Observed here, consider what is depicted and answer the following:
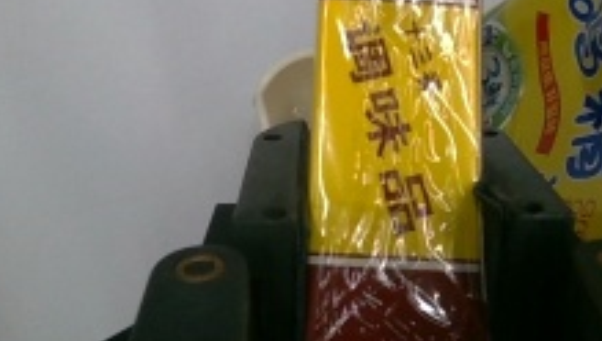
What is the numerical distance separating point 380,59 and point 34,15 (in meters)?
0.21

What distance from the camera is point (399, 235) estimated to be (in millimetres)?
87

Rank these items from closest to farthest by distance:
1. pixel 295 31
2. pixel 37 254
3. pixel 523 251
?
1. pixel 523 251
2. pixel 37 254
3. pixel 295 31

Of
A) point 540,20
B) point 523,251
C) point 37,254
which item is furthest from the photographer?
point 37,254

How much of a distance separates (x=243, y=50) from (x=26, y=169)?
4.10 inches

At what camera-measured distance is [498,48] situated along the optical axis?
0.580 ft

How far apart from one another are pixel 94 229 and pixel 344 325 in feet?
0.63

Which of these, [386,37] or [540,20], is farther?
[540,20]

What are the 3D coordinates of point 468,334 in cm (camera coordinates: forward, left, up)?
(8.5, -2.4, -2.3)

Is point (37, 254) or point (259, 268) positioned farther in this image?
point (37, 254)

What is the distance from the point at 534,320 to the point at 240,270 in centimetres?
3.9

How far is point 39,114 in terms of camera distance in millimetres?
255

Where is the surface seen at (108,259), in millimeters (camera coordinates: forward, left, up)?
(256, 80, -37)

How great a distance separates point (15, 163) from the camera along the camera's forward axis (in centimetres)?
25.2

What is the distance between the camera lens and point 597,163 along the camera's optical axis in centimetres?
12.6

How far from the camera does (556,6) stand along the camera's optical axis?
0.486ft

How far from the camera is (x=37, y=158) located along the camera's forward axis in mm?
253

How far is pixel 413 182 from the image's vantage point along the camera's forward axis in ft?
0.29

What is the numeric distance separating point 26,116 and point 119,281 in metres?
0.08

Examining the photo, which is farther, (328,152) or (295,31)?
(295,31)

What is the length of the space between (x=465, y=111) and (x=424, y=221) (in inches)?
0.70

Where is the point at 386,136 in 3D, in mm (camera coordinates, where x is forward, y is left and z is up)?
(89, -13, 5)

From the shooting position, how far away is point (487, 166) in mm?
91
